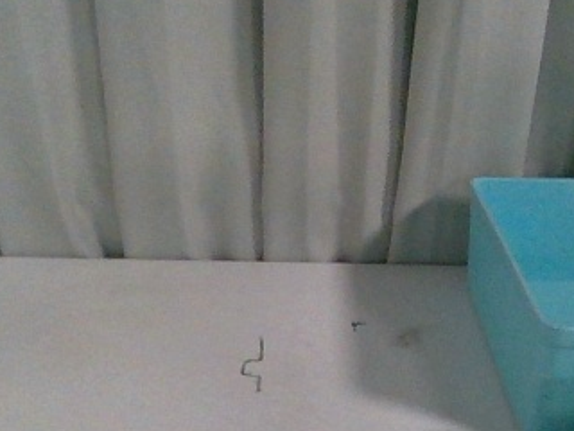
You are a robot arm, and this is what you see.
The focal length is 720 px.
What's the camera depth reading for point 307,320?
A. 308 mm B. 601 mm
B
How far is point 314,121 from where the picture was taken?
A. 309 mm B. 611 mm
B
Which of point 284,137 and point 497,315 is the camera farther from?
A. point 497,315 B. point 284,137
B
What distance separates point 147,369 from the camera?
A. 2050 mm B. 1055 mm C. 279 mm D. 543 mm
D
What's the depth of point 479,266 in this frame?
A. 966 mm B. 351 mm C. 1603 mm D. 582 mm
D
Find the depth of point 106,135.
A. 343 mm B. 641 mm C. 2238 mm D. 1197 mm
B
Determine the distance from point 106,135 to point 479,266.
A. 509 mm B. 339 mm
B
